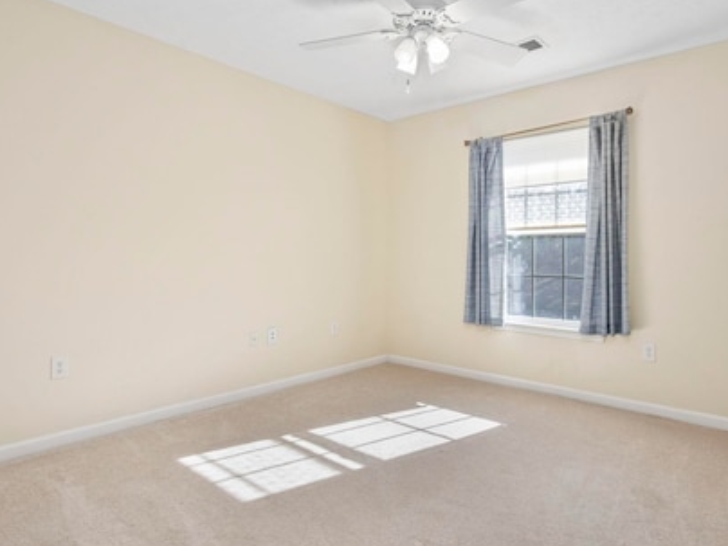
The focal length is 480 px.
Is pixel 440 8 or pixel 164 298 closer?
pixel 440 8

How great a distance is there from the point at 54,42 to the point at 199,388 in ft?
7.89

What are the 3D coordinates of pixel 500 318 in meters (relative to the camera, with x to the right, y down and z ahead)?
(1.22, 0.40, 4.17)

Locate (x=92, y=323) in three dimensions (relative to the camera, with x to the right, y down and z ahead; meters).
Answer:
(-1.68, 0.31, 3.14)

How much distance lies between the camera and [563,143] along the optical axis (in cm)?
378

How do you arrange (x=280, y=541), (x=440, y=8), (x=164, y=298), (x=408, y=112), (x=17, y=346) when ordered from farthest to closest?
(x=408, y=112) → (x=164, y=298) → (x=17, y=346) → (x=440, y=8) → (x=280, y=541)

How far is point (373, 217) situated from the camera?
16.3 feet

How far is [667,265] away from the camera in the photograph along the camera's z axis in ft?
10.6

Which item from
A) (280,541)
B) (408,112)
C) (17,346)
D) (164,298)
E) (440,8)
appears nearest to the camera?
(280,541)

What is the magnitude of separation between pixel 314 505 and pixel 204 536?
482 millimetres

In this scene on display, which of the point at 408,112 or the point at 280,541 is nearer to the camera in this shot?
the point at 280,541

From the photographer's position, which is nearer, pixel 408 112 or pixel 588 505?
pixel 588 505

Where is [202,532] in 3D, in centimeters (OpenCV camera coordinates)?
(-67, 109, 209)

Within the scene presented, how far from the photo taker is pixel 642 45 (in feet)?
10.2

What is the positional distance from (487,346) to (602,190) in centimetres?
169

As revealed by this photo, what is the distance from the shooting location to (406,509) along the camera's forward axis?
222 cm

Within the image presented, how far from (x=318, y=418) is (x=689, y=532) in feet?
7.45

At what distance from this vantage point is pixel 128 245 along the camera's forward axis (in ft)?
10.8

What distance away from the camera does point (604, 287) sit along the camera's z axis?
3.43 m

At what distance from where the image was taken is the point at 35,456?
2.87 meters

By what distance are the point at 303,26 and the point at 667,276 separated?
9.83 feet

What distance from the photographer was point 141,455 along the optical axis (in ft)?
9.44

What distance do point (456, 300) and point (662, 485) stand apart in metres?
2.44
